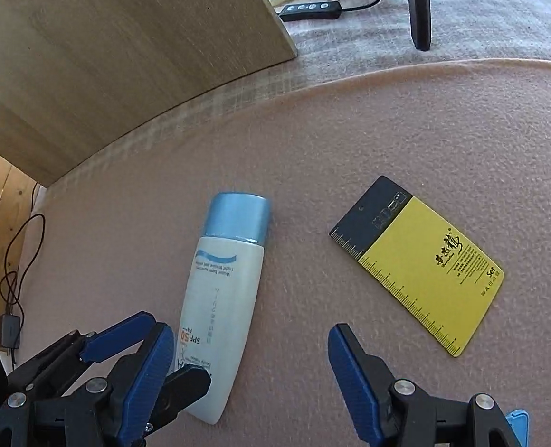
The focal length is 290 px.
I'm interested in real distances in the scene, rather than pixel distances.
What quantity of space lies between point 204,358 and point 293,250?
0.269ft

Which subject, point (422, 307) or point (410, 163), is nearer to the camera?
point (422, 307)

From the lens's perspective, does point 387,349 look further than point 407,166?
No

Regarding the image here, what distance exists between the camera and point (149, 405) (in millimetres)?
69

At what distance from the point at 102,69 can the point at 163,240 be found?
0.683 ft

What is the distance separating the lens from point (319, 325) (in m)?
0.152

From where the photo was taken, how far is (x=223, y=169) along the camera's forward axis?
0.225 m

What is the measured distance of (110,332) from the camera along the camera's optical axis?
0.164 meters

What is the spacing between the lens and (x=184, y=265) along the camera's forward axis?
8.31 inches

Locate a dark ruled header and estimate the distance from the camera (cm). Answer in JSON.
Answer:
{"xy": [371, 217], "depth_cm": 15.8}

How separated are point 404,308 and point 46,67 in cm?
41.4

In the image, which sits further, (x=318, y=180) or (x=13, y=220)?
(x=13, y=220)

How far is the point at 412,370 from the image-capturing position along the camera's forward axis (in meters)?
0.122

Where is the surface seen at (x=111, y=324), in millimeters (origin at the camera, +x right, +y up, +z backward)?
(-154, -93, -232)

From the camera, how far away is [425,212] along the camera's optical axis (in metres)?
0.145

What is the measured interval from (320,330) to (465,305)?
0.080m

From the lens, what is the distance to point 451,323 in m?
0.120

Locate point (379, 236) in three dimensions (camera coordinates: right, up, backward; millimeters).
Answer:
(57, -6, -152)
